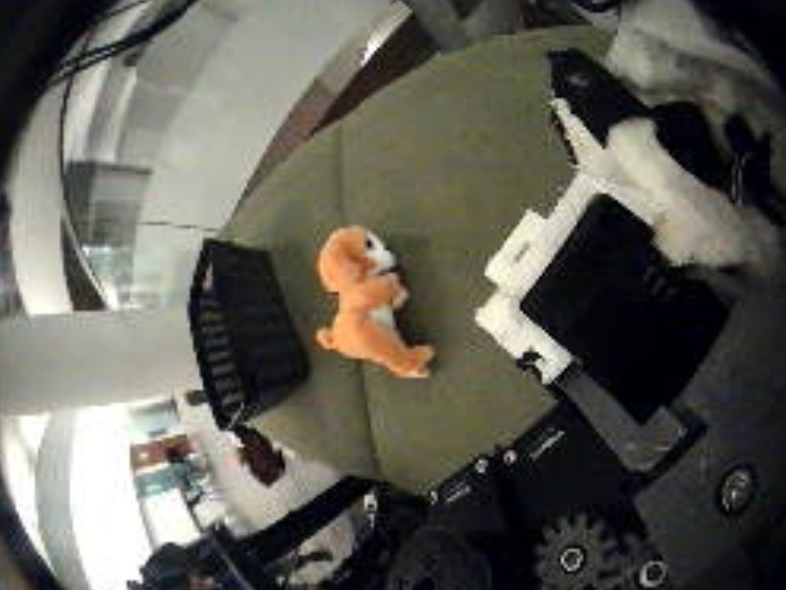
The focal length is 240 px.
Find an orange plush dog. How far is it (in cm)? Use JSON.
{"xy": [353, 264], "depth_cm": 25.7}
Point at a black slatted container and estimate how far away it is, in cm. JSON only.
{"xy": [251, 353], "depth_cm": 34.4}
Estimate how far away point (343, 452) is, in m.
0.425
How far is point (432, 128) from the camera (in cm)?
28.5
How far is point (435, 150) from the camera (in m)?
0.286
